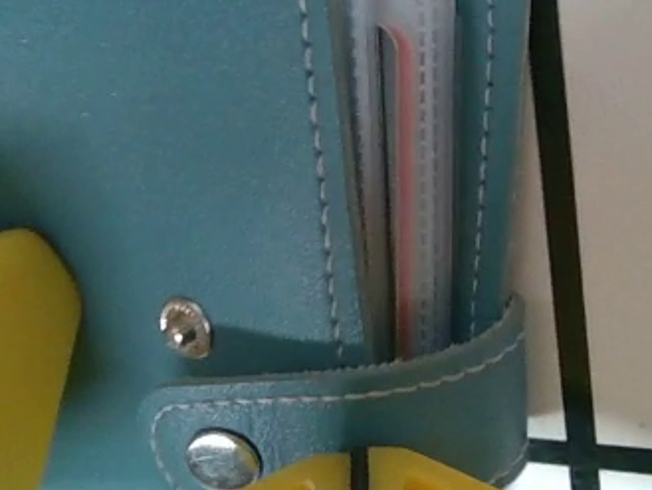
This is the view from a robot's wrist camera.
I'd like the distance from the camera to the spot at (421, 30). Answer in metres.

Depth: 0.084 m.

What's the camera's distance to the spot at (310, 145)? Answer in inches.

3.4 in from the camera.

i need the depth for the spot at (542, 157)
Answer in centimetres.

Around 9.4 cm.

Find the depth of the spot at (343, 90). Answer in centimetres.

It's 8.5 cm away.

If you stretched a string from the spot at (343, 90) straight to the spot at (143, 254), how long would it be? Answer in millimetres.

About 37 mm.

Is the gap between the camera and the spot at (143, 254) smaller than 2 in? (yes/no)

no

